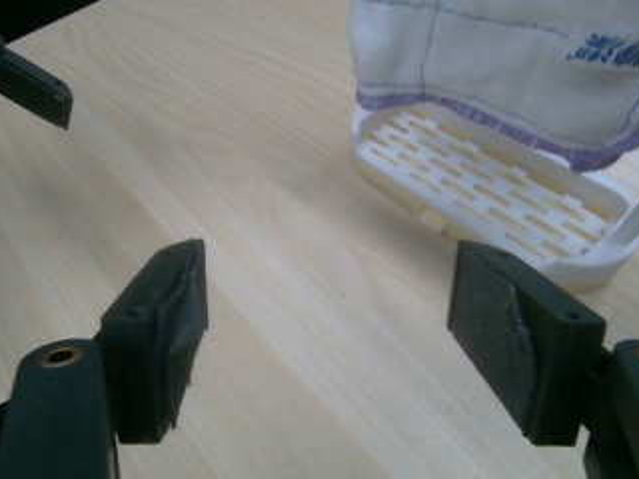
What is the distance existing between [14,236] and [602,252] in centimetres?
33.9

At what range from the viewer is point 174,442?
194 mm

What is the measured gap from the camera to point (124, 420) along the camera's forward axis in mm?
68

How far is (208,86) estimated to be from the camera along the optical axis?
1.153ft

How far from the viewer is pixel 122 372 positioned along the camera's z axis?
0.216 feet

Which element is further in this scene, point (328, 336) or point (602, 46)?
point (328, 336)

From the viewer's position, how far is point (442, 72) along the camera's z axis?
184 millimetres

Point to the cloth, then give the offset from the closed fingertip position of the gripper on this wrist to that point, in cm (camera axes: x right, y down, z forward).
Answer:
(526, 60), offset (7.4, -7.1, 4.9)

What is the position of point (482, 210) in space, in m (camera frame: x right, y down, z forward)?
(0.087, -0.016, 0.241)

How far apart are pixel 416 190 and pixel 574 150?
8.9 cm

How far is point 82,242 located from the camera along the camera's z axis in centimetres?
26.7

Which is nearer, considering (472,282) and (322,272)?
(472,282)

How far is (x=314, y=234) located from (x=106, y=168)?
167mm

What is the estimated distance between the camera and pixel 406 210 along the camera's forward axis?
10.26 inches

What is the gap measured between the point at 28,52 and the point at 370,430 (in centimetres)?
47.0

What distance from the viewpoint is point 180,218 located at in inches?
10.71

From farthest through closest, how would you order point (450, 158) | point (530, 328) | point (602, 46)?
point (450, 158), point (602, 46), point (530, 328)

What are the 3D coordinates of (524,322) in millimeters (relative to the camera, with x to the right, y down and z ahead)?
(36, 15, 79)
